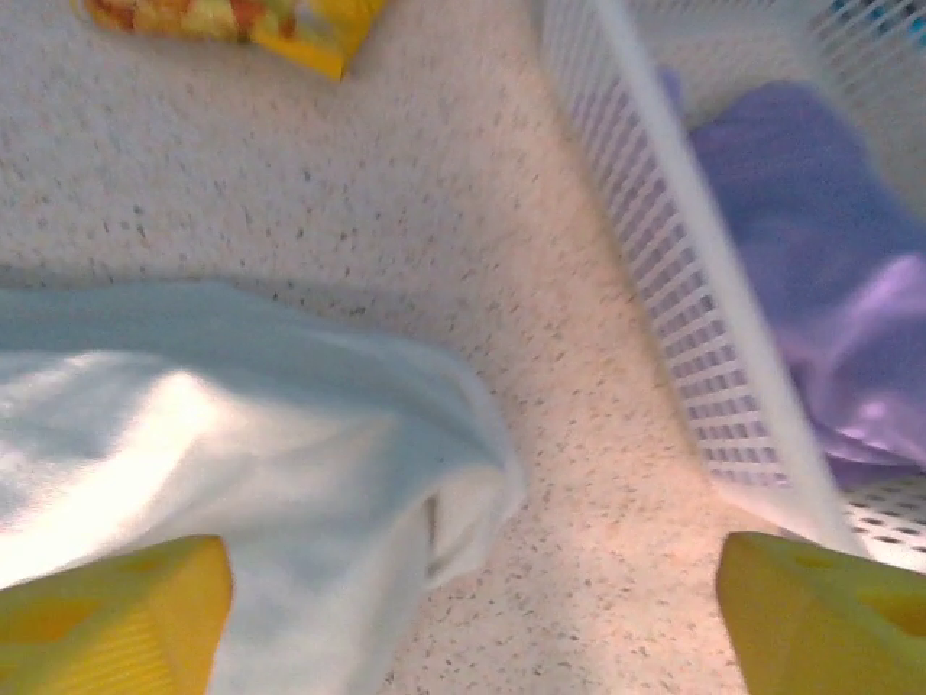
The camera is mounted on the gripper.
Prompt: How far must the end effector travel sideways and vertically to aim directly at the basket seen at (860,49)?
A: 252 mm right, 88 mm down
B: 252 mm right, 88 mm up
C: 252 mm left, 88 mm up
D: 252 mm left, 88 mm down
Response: B

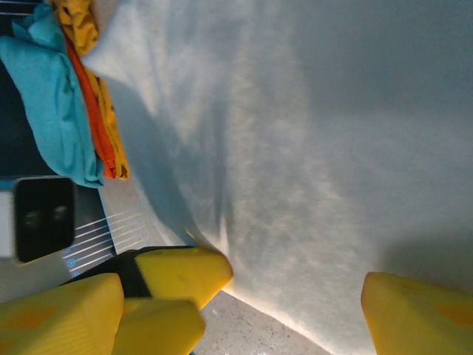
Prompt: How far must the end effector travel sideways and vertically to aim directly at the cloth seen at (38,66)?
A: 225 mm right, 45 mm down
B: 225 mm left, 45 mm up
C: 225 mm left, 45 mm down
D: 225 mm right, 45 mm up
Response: B

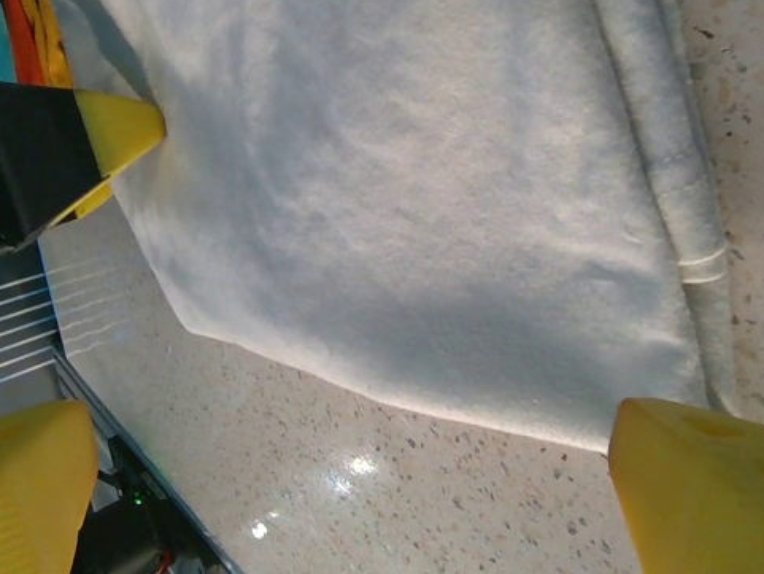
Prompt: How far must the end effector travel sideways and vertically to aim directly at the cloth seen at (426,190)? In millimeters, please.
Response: 19 mm right, 5 mm up.

